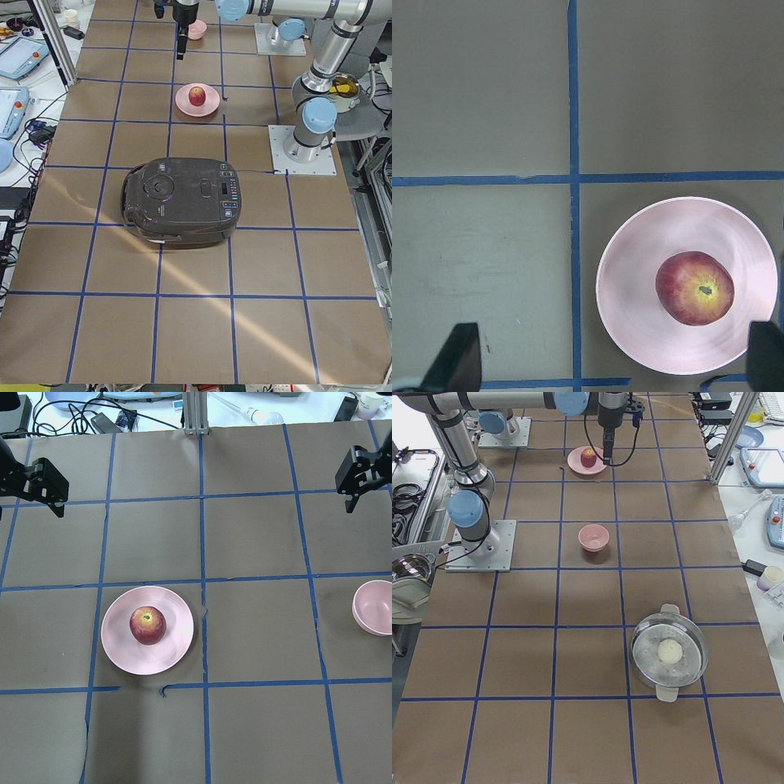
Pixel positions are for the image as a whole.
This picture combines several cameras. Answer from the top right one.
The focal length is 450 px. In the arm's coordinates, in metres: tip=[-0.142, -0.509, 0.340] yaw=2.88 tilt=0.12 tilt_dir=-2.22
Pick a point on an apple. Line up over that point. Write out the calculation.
Apple: at (694, 287)
Spot straight below the gripper: (584, 232)
Gap right in the picture ~ 0.104 m
Gap up in the picture ~ -0.049 m
Picture right, in the arm's axes = (cos(yaw), sin(yaw)) = (cos(2.88), sin(2.88)) = (-0.966, 0.259)
Picture up, in the arm's axes = (-sin(yaw), cos(yaw)) = (-0.259, -0.966)
Move = gap right * picture right + gap up * picture up = 0.104 * (-0.966, 0.259) + (-0.049) * (-0.259, -0.966) = (-0.088, 0.074) m
New position = tip + move = (-0.142, -0.509) + (-0.088, 0.074) = (-0.230, -0.435) m
Length of the move = sqrt((-0.088)**2 + 0.074**2) = 0.115 m
Already lined up (within 0.02 m)? 0.115 >= 0.02, so no
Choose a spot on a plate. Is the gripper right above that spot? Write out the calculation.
Plate: at (630, 305)
Spot straight below the gripper: (584, 232)
Gap right in the picture ~ 0.050 m
Gap up in the picture ~ -0.083 m
Picture right, in the arm's axes = (cos(yaw), sin(yaw)) = (cos(2.88), sin(2.88)) = (-0.966, 0.259)
Picture up, in the arm's axes = (-sin(yaw), cos(yaw)) = (-0.259, -0.966)
Move = gap right * picture right + gap up * picture up = 0.050 * (-0.966, 0.259) + (-0.083) * (-0.259, -0.966) = (-0.027, 0.093) m
New position = tip + move = (-0.142, -0.509) + (-0.027, 0.093) = (-0.169, -0.416) m
Length of the move = sqrt((-0.027)**2 + 0.093**2) = 0.097 m
Lined up (within 0.02 m)? 0.097 >= 0.02, so no
